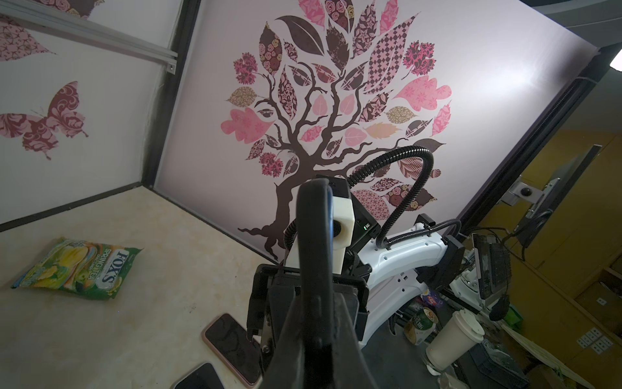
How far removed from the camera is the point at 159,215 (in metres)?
0.690

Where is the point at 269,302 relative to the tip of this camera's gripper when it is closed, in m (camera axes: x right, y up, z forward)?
(-0.031, -0.027, 0.060)

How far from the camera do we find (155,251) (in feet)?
1.918

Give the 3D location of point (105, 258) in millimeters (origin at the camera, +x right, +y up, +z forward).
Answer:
(-464, -151, 481)

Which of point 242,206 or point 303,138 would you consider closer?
point 303,138

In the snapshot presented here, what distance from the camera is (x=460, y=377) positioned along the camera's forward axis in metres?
0.725

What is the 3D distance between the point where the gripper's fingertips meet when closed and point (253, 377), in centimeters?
49.2

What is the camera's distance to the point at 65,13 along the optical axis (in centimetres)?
41.3

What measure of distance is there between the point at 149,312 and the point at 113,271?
116 mm

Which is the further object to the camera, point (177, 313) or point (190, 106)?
point (190, 106)

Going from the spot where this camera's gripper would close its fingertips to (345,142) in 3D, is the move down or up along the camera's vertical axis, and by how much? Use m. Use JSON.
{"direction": "up", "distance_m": 0.177}

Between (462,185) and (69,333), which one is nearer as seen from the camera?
(69,333)

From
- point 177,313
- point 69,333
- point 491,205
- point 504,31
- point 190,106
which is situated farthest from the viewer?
point 190,106

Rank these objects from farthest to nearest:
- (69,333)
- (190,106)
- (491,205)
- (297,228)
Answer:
(190,106) → (491,205) → (69,333) → (297,228)

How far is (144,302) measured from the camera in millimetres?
473

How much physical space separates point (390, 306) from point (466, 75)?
0.593 metres

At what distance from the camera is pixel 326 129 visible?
2.255 feet

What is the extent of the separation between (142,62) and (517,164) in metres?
1.092

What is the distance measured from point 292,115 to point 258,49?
8.18 inches

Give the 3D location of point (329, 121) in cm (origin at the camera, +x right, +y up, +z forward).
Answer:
(4.7, 18.6, 68.0)

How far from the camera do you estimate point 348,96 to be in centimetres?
65.3

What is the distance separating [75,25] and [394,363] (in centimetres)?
109.2

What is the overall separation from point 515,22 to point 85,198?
125.0 centimetres

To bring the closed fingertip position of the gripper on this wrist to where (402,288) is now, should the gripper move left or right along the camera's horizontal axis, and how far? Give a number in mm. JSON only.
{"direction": "right", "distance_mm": 183}

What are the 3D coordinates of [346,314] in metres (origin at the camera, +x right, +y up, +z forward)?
(0.012, -0.044, 0.079)

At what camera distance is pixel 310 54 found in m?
0.641

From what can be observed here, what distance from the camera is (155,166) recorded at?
802 millimetres
